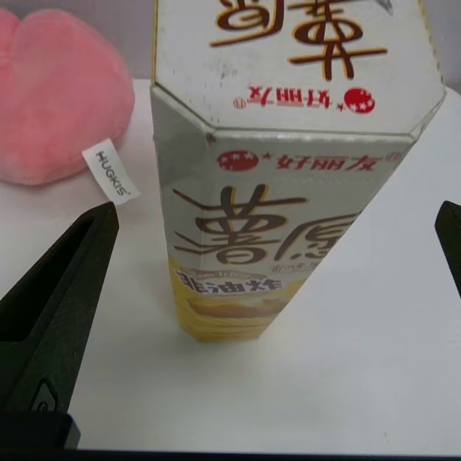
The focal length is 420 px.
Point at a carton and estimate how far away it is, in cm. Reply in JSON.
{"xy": [274, 146], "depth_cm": 7.7}
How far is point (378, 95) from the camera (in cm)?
7.9
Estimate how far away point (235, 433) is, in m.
0.243
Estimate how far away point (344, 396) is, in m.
0.258
